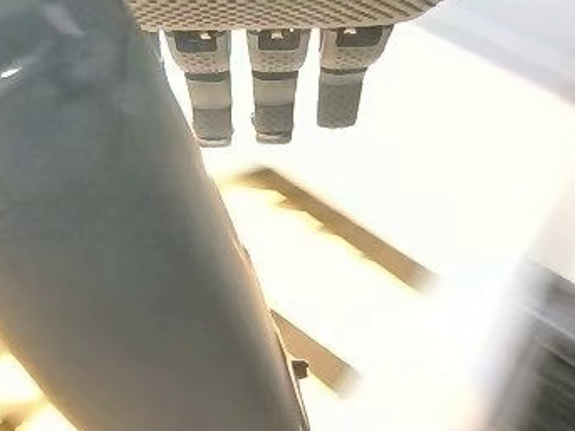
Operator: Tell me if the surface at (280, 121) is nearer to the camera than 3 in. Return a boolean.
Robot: False
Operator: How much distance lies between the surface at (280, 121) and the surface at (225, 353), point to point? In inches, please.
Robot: 4.6
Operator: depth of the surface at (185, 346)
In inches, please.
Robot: 2.4
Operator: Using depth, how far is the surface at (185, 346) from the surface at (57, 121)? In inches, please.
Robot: 1.2
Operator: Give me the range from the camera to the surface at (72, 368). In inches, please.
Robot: 2.3
